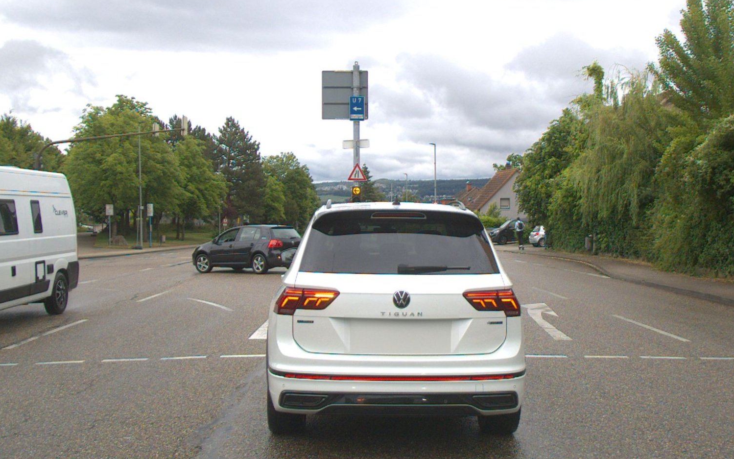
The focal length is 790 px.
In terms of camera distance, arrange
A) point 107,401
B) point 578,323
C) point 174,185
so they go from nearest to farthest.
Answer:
point 107,401 → point 578,323 → point 174,185

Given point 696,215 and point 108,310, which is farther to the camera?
point 696,215

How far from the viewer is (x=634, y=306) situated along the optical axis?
1484 centimetres

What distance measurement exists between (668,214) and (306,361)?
79.3 ft

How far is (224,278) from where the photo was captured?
72.9ft

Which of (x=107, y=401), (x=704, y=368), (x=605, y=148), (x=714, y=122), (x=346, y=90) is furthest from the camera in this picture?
(x=346, y=90)

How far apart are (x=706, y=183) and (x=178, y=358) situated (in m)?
15.1

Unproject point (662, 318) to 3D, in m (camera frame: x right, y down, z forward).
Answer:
(4.98, 1.42, 13.19)

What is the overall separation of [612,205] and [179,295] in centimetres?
2344

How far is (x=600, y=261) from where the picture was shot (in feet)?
106

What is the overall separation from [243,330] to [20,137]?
61122 millimetres

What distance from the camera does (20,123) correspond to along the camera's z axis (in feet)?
219

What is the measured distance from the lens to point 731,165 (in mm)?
19006

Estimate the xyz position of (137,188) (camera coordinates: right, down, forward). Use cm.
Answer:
(-1844, -313, 6414)

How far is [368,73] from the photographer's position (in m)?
34.1

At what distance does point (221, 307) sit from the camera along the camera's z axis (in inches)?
568

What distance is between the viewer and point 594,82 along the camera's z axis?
38.8 metres

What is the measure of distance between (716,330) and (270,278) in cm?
1305

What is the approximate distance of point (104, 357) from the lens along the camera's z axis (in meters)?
9.48

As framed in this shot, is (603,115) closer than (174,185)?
Yes

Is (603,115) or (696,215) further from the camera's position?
(603,115)

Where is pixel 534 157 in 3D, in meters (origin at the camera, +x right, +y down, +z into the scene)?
(10.00, -4.15, 46.97)

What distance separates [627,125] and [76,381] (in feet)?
82.1
